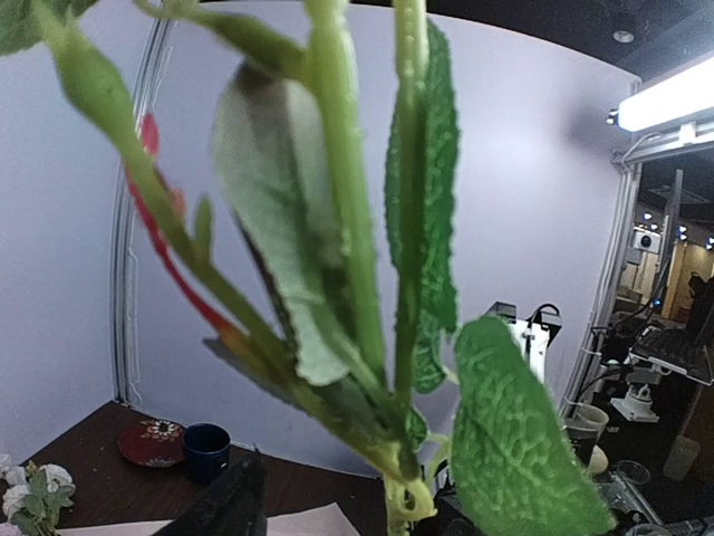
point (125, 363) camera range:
0.758 metres.
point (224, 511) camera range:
0.065 metres.
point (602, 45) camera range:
1.841 metres.
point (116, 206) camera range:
0.686 metres.
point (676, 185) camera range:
0.499 metres.
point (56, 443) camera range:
0.518 metres.
